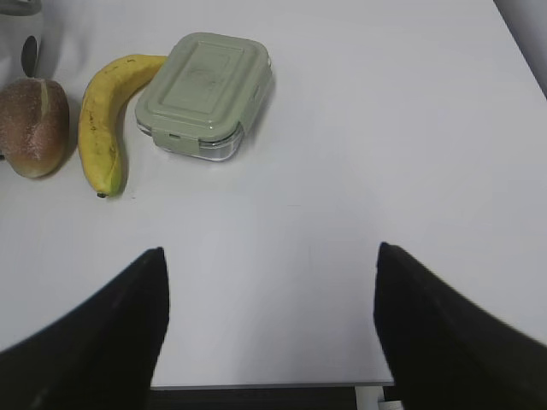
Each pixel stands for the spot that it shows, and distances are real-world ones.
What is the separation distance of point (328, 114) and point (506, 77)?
212 mm

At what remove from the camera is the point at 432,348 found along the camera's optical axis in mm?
85

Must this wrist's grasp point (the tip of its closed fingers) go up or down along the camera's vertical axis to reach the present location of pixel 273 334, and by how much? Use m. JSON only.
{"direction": "down", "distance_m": 0.090}

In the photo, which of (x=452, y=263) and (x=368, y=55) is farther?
(x=368, y=55)

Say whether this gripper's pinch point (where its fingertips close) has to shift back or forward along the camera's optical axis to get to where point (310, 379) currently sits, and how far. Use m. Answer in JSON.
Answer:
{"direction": "forward", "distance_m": 0.194}

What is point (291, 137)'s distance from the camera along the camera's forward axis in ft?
1.455

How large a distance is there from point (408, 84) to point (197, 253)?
0.303m

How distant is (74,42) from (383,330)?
22.04 inches

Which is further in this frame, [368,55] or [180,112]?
[368,55]

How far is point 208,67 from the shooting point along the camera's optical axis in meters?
0.423

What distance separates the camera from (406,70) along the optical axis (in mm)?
494

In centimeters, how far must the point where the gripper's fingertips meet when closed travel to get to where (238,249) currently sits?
25.8

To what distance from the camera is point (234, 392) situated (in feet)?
1.034

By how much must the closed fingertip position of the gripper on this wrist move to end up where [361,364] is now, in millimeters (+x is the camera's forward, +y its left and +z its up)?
(199, -67, -108)

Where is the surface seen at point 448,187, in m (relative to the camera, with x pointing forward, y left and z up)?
(0.403, -0.165, 0.002)

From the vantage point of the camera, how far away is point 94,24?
559mm

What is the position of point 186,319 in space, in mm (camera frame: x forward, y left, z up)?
(343, 72, -107)

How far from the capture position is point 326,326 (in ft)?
1.104

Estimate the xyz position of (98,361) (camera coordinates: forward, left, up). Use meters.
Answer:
(0.075, 0.032, -0.031)

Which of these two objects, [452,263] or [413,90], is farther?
[413,90]

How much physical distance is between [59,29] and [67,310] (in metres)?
0.388

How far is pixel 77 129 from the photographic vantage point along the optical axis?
1.509 feet

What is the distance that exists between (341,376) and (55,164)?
1.090 feet

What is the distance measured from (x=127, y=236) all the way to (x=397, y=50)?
37.6 cm

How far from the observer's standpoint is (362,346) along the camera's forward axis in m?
0.327
